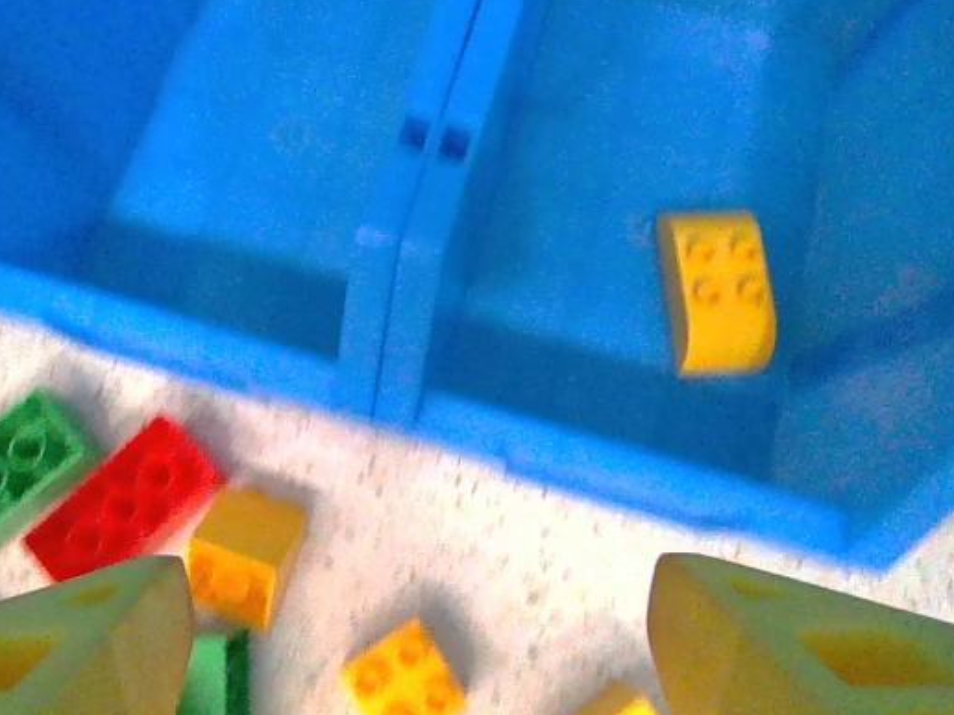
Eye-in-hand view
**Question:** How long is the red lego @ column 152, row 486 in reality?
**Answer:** I'd say 6.4 cm.

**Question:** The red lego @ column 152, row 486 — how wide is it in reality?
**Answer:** 3.4 cm wide.

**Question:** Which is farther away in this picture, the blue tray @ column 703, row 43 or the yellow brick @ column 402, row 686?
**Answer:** The blue tray is the more distant one.

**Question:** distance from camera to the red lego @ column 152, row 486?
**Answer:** It's roughly 25.0 cm from the lens.

